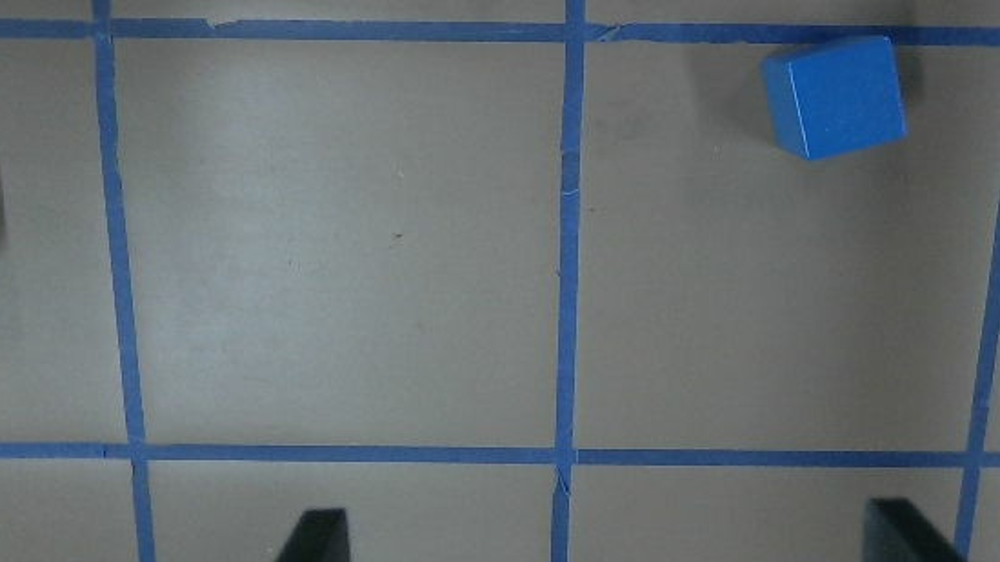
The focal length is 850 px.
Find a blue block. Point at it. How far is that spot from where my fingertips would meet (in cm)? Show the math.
Where the fingertips would meet: pixel (600, 522), depth ≈ 16.0 cm
Blue block: pixel (835, 99), depth ≈ 39.7 cm
Forward = object depth - fingertip depth = 39.7 - 16.0 = 23.7 cm
Right of the fingertips ≈ 12.8 cm
Down from the fingertips ≈ -11.4 cm
Straight-line distance = sqrt(forward^2 + right^2 + down^2) = sqrt(23.7^2 + 12.8^2 + (-11.4)^2) = 29.2 cm
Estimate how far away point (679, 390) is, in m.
0.48
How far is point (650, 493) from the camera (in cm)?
49.5
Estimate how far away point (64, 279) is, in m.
0.47
